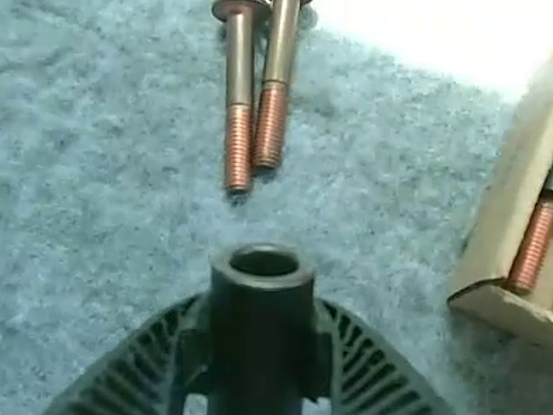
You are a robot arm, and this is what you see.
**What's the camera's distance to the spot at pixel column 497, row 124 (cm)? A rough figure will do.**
About 22 cm.

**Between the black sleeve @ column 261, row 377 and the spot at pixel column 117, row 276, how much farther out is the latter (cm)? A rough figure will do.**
About 9 cm.

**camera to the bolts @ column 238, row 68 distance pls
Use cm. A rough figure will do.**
About 22 cm.

